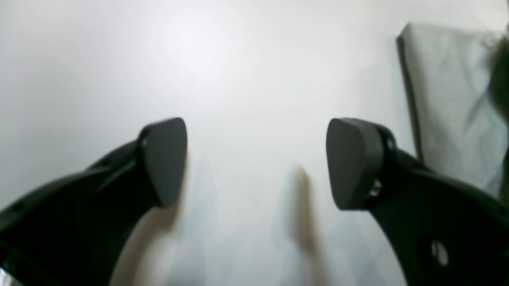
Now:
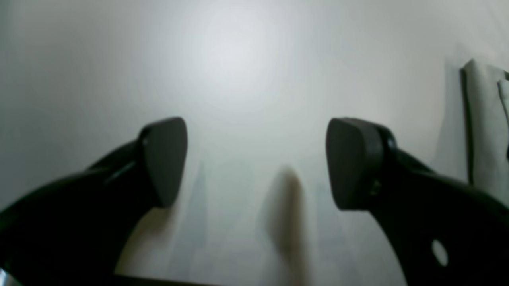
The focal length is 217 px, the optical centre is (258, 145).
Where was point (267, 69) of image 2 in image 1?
[161, 74]
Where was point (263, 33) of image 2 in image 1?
[150, 31]
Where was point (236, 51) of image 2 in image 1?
[116, 59]
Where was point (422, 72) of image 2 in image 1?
[357, 46]
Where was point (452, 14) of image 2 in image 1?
out of view
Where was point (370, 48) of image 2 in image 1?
[291, 27]
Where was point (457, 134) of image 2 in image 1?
[406, 109]
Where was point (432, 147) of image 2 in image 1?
hidden
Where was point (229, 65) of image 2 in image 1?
[110, 77]
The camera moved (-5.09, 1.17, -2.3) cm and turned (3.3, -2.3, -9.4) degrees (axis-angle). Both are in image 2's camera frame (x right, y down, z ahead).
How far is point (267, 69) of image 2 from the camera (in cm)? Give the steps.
In image 1: (161, 74)
Lens distortion: small
Corrected for the turn = (161, 74) rotated by (-3.3, 2.3, 9.4) degrees = (184, 75)
Parallax in x = 184 - 267 = -83 px
Pixels from centre = 184 - 258 = -74 px
Depth = (focal length * move right - pixels from centre * move ahead) / parallax = (217 * (-5.09) - (-74) * (-2.3)) / (-83) = (-1104.53 - 170.2) / (-83) = -1274.73 / (-83) = 15.4 cm
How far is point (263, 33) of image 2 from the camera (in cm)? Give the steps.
In image 1: (150, 31)
Lens distortion: small
Corrected for the turn = (150, 31) rotated by (-3.3, 2.3, 9.4) degrees = (182, 34)
Parallax in x = 182 - 263 = -81 px
Pixels from centre = 182 - 258 = -76 px
Depth = (focal length * move right - pixels from centre * move ahead) / parallax = (217 * (-5.09) - (-76) * (-2.3)) / (-81) = (-1104.53 - 174.8) / (-81) = -1279.33 / (-81) = 15.8 cm
